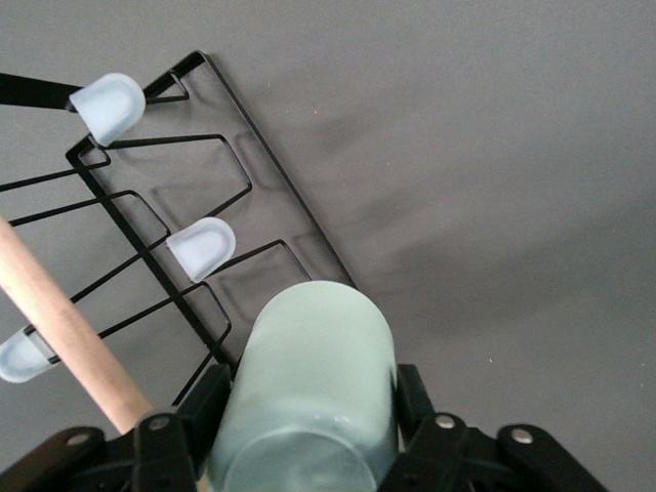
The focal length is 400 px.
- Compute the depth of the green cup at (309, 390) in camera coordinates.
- Roughly 121 millimeters.
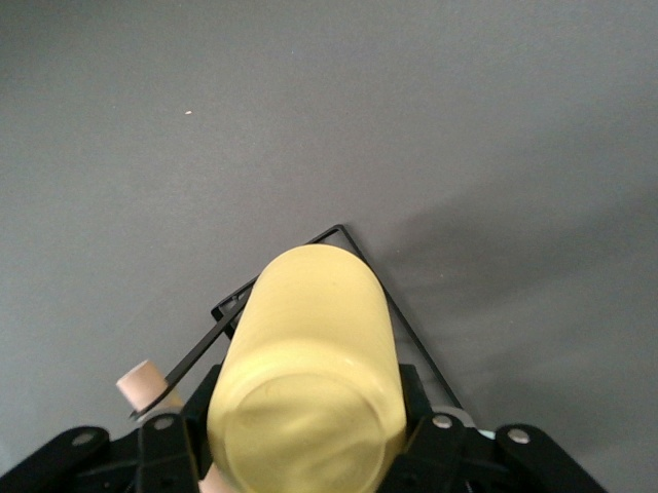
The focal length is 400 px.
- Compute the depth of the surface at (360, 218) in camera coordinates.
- Roughly 300 millimeters.
